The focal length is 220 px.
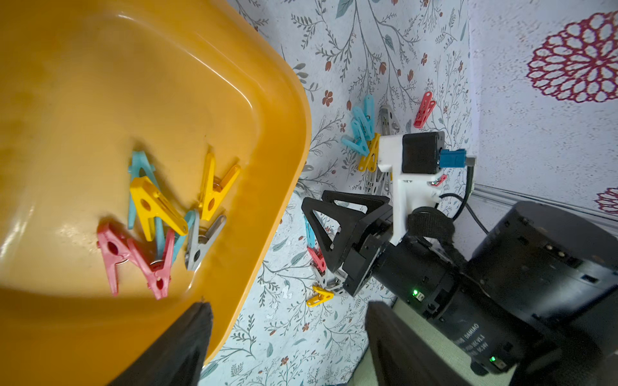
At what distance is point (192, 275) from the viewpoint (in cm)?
21.1

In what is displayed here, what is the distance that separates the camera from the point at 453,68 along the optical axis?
0.415m

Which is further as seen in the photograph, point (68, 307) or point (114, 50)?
point (68, 307)

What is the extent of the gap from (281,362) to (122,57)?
1.400 feet

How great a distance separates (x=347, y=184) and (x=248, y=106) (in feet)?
0.618

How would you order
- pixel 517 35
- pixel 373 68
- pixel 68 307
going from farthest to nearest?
pixel 517 35, pixel 373 68, pixel 68 307

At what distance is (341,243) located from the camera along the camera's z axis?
0.207m

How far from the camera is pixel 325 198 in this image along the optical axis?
276 millimetres

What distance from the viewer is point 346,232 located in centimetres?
20.9

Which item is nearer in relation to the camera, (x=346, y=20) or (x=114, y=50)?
(x=114, y=50)

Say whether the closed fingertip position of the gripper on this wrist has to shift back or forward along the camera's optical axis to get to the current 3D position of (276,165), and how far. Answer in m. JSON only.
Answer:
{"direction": "forward", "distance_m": 0.094}

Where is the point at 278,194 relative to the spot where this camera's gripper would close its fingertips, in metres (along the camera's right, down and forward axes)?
(-0.013, -0.048, 0.086)

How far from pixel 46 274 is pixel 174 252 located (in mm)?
78

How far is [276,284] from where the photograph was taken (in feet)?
0.976

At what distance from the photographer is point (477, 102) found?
1.762 feet

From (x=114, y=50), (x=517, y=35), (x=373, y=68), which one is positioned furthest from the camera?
(x=517, y=35)

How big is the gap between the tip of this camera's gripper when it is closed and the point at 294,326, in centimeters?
30.3

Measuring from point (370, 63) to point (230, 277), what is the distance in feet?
0.952

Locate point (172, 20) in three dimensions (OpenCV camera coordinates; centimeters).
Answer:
(-7.7, -10.2, 13.8)

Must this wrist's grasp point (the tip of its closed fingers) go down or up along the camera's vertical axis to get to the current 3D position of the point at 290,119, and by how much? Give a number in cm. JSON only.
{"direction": "up", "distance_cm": 10.5}

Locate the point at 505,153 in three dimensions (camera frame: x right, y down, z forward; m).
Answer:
(0.608, -0.102, 0.617)

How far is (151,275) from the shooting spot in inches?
6.82

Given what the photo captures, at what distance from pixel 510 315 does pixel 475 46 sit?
1.691ft

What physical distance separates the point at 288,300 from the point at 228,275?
161 millimetres

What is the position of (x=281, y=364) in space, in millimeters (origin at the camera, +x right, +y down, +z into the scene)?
(-21, 275, 366)

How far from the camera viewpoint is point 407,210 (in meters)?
0.175
